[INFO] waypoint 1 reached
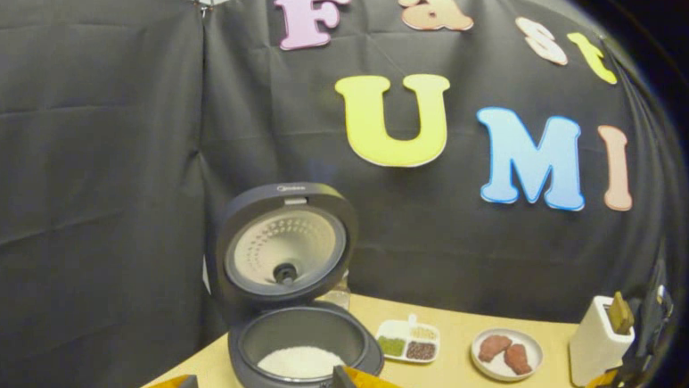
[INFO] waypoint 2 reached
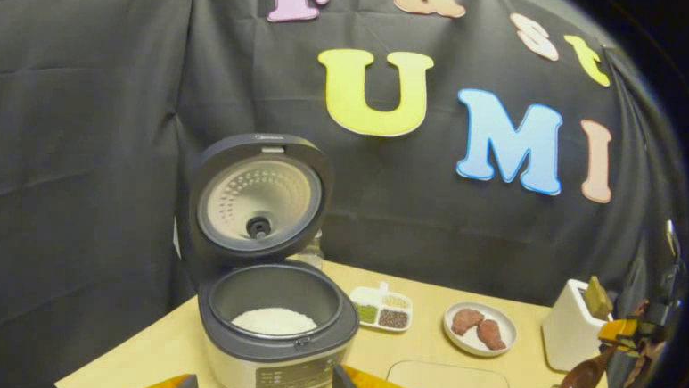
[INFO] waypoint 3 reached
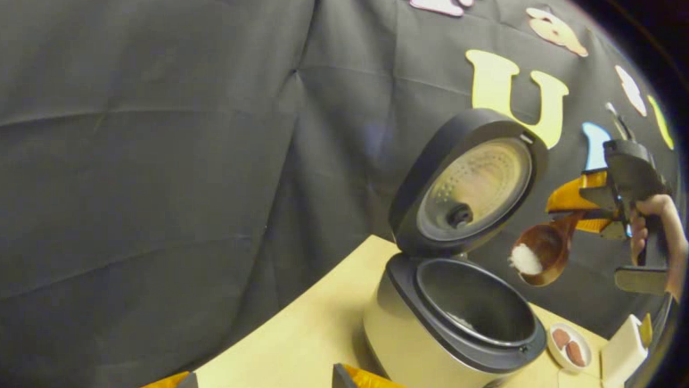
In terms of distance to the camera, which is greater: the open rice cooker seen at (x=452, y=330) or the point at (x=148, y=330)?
As for the open rice cooker seen at (x=452, y=330) and the point at (x=148, y=330), the farther away is the point at (x=148, y=330).
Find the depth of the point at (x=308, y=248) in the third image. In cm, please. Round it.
The depth of the point at (x=308, y=248) in the third image is 100 centimeters.
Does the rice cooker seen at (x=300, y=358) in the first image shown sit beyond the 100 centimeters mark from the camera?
no
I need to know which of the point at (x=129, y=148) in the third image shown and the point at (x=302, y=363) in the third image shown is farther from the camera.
Checking the point at (x=129, y=148) in the third image shown against the point at (x=302, y=363) in the third image shown, the farther from the camera turns out to be the point at (x=129, y=148) in the third image shown.
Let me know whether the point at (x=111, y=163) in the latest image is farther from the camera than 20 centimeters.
yes
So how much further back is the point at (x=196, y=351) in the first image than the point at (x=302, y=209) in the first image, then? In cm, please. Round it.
The point at (x=196, y=351) in the first image sits deeper in the scene than the point at (x=302, y=209) in the first image, by 42 centimeters.
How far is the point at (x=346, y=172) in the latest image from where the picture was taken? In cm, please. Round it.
In camera coordinates, the point at (x=346, y=172) in the latest image has a depth of 94 centimeters.
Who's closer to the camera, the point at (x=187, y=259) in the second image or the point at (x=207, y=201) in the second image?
Of the point at (x=187, y=259) in the second image and the point at (x=207, y=201) in the second image, the camera is closer to the point at (x=207, y=201) in the second image.
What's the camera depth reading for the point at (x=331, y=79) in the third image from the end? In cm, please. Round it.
Measured from the camera, the point at (x=331, y=79) in the third image from the end is 88 centimeters away.
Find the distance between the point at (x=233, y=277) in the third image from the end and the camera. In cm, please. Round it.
The point at (x=233, y=277) in the third image from the end is at a depth of 43 centimeters.
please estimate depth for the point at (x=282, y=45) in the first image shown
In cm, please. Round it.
Along the camera's viewing axis, the point at (x=282, y=45) in the first image shown is 91 centimeters out.
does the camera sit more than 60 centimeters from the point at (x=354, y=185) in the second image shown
yes
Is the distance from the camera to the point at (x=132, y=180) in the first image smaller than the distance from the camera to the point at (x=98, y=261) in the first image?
no
